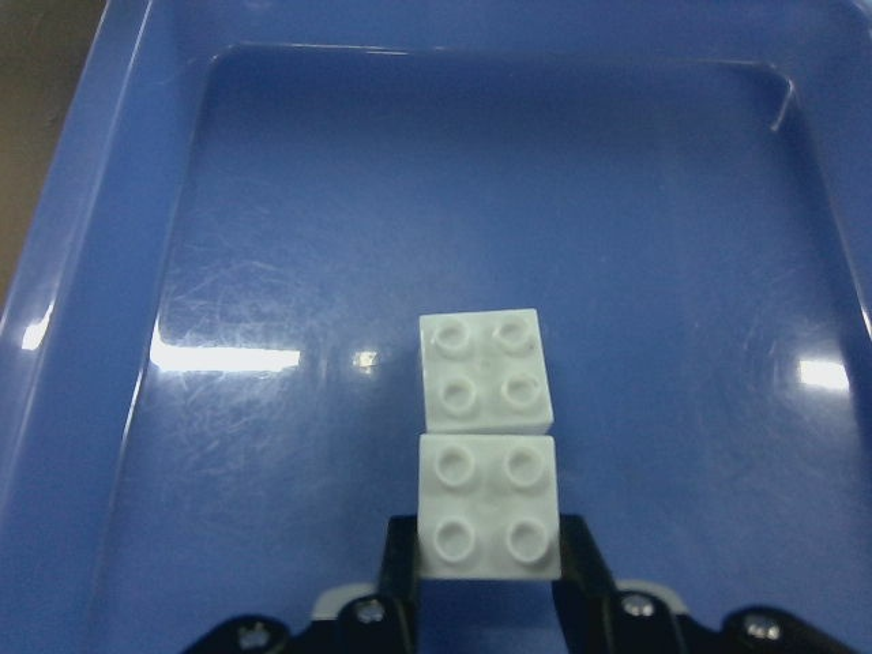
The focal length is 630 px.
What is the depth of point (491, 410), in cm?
15.8
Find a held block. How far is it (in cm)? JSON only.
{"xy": [489, 506], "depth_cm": 14.4}
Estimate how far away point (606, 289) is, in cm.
19.8
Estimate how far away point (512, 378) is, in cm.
16.0
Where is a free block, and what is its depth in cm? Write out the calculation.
Position in the image: (485, 365)
Opposite edges: (423, 377), (545, 370)
Size in the image = sqrt((545 - 423)^2 + (377 - 370)^2) = 122 px
Physical size: about 3.2 cm
Depth = focal length * physical size / size in the image = 630 * 3.2 / 122 = 16.5 cm
